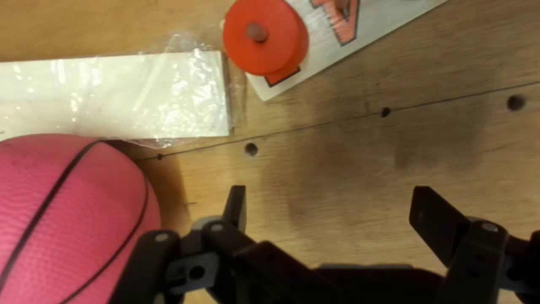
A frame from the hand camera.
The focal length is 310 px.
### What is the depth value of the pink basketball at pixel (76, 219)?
147mm

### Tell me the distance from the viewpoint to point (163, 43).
204mm

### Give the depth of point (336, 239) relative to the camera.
217mm

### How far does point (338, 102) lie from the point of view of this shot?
192mm

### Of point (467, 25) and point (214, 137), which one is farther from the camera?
point (214, 137)

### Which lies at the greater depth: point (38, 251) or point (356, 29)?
point (356, 29)

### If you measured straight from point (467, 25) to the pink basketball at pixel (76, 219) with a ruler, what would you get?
225mm

